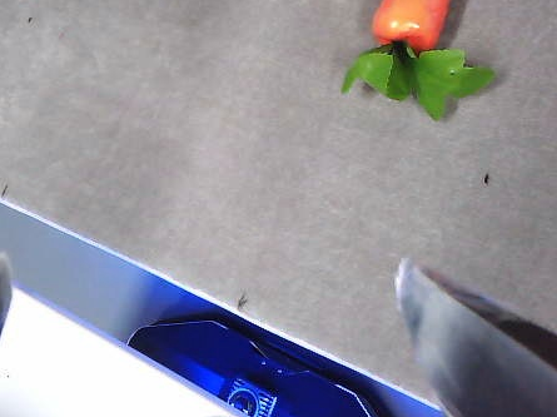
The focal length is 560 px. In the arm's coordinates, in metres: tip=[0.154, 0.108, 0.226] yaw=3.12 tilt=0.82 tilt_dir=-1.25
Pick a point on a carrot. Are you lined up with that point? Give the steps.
Carrot: at (412, 11)
Where the gripper would land if lowered straight down: (333, 351)
Offset right in the picture: about 0.067 m
Offset up in the picture: about 0.189 m
Picture right, in the arm's axes = (cos(yaw), sin(yaw)) = (cos(3.12), sin(3.12)) = (-1.000, 0.022)
Picture up, in the arm's axes = (-sin(yaw), cos(yaw)) = (-0.022, -1.000)
Move = offset right * picture right + offset up * picture up = 0.067 * (-1.000, 0.022) + 0.189 * (-0.022, -1.000) = (-0.071, -0.188) m
Goal = tip + move = (0.154, 0.108) + (-0.071, -0.188) = (0.083, -0.080) m
Length of the move = sqrt((-0.071)^2 + (-0.188)^2) = 0.201 m
Lined up (within 0.02 m)? 0.201 >= 0.02, so no
